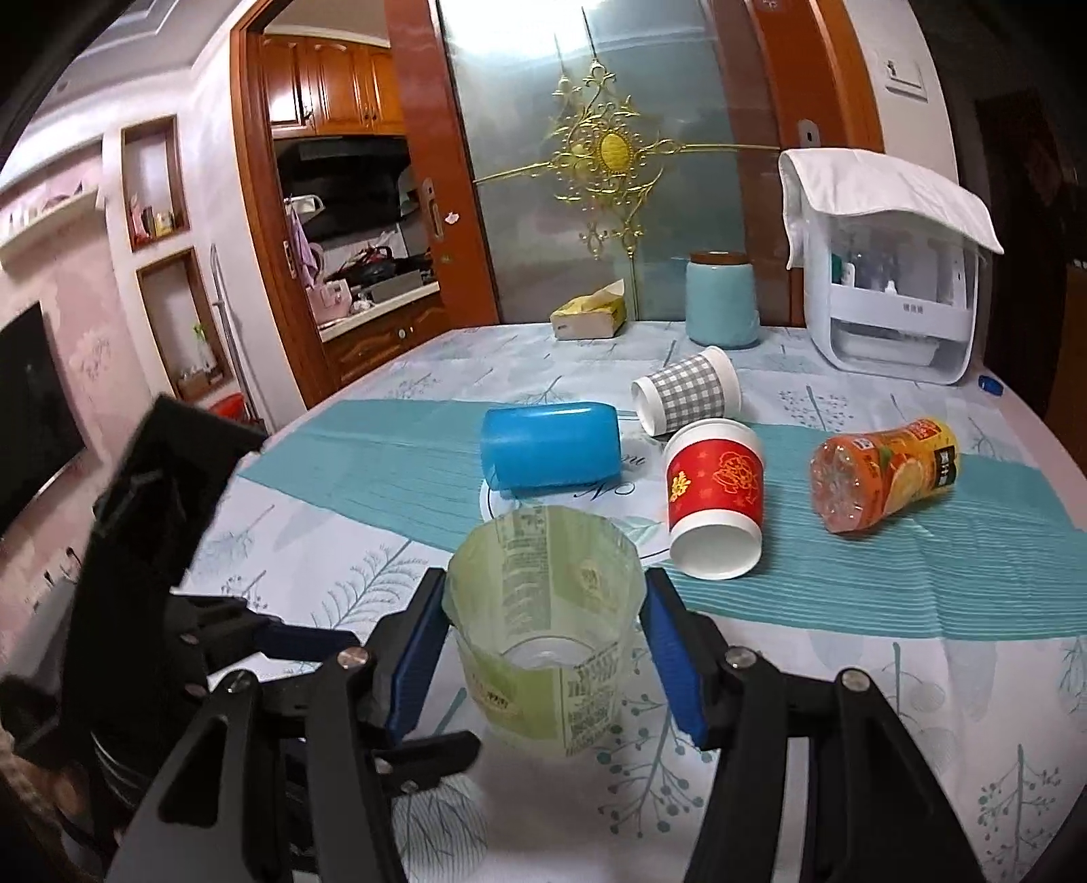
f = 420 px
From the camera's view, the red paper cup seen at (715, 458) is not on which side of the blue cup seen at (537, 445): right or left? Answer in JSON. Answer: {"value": "left"}
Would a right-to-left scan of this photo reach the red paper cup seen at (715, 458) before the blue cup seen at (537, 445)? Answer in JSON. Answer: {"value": "yes"}
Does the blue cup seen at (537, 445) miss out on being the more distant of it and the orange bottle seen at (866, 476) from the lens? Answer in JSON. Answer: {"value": "no"}
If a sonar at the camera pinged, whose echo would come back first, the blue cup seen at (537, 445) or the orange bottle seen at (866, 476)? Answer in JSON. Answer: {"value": "the orange bottle"}
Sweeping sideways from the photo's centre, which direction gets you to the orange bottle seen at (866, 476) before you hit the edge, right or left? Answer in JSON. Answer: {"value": "right"}
